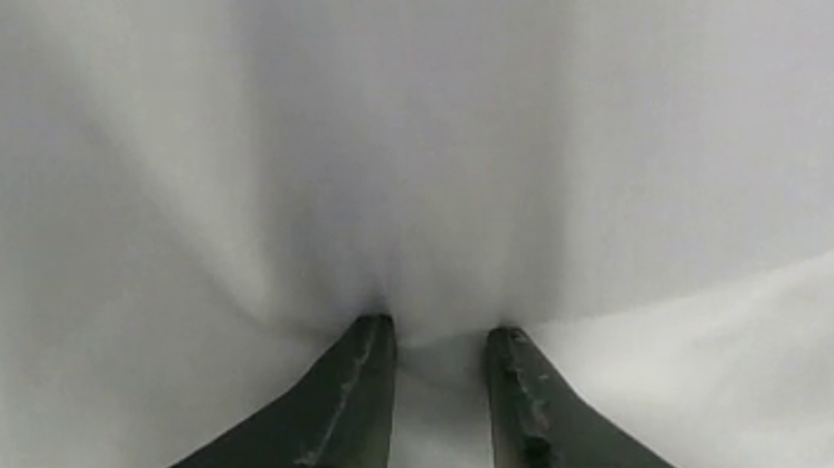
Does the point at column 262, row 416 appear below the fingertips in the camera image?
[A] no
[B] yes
[B]

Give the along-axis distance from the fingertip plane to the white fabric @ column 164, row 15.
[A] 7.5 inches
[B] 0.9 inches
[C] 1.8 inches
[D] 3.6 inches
[B]

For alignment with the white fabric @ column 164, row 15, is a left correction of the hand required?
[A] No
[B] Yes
[B]

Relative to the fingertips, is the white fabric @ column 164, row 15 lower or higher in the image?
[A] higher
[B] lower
[A]

